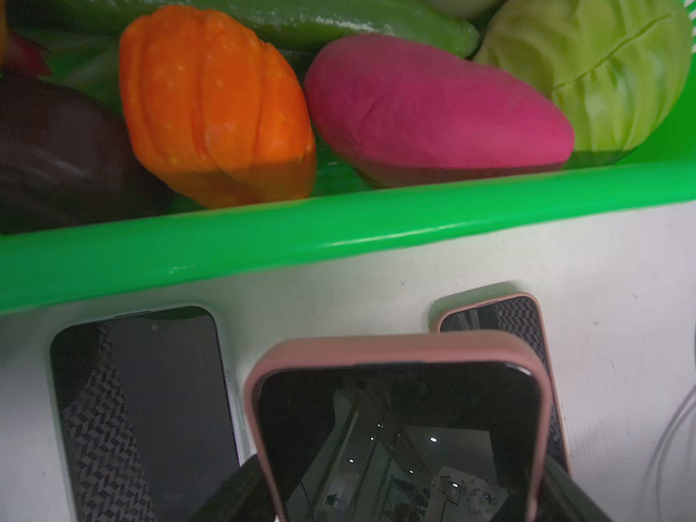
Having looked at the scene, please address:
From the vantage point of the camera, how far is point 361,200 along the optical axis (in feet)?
0.308

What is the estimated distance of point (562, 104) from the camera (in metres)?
0.127

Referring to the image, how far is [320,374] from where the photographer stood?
7.0cm

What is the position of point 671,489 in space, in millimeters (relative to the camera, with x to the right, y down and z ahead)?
(248, 164, 216)

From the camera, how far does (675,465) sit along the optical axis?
218 mm

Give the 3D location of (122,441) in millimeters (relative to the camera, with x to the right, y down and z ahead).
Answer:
(-109, 82, 155)

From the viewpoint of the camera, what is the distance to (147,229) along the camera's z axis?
0.083m

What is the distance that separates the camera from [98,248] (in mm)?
81

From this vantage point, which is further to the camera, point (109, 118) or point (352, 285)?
point (352, 285)

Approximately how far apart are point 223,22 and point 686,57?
0.609 feet

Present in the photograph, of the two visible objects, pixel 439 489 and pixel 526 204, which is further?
pixel 526 204

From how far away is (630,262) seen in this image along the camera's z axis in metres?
0.227

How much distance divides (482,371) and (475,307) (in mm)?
136

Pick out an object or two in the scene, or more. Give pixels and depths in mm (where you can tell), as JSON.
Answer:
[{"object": "vegetables", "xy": [212, 104], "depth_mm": 107}, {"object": "pink-cased phone", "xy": [394, 446]}]

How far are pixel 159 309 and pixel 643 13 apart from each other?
0.817 feet

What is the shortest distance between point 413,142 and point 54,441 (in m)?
0.206

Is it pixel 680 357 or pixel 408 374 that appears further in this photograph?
pixel 680 357

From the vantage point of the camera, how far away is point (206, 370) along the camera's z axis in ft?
0.538
